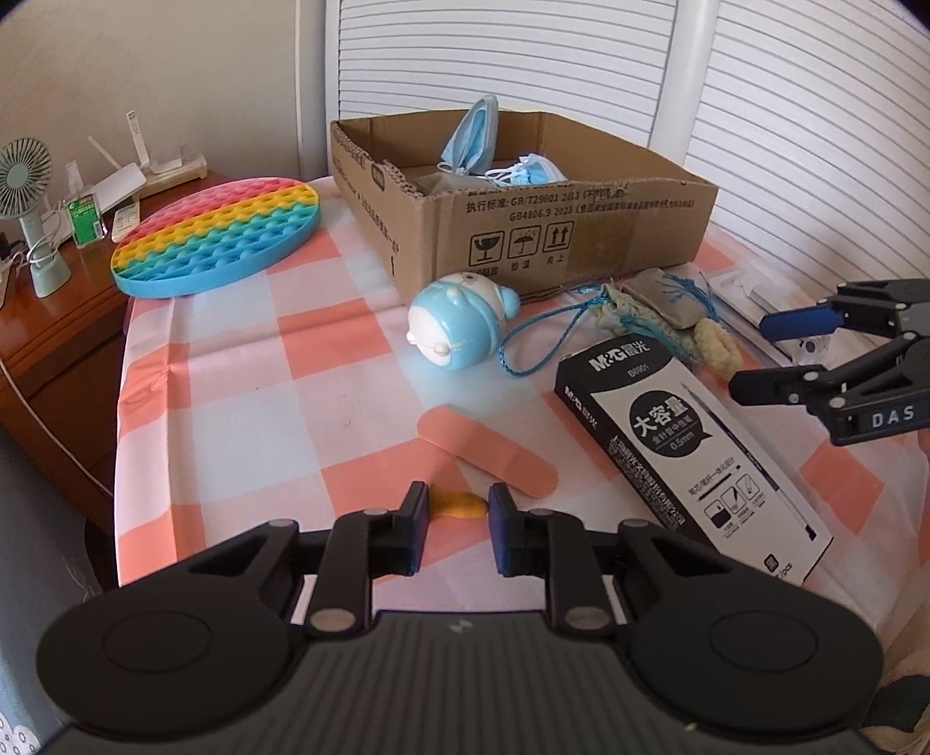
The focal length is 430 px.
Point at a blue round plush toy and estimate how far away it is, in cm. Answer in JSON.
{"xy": [457, 315], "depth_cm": 19.2}
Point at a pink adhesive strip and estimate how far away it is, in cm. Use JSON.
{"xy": [466, 439], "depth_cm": 19.2}
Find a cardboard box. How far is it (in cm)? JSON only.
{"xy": [708, 483], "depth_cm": 15.6}
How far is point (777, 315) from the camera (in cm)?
20.5
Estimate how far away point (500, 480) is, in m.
0.18
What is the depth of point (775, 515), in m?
0.14
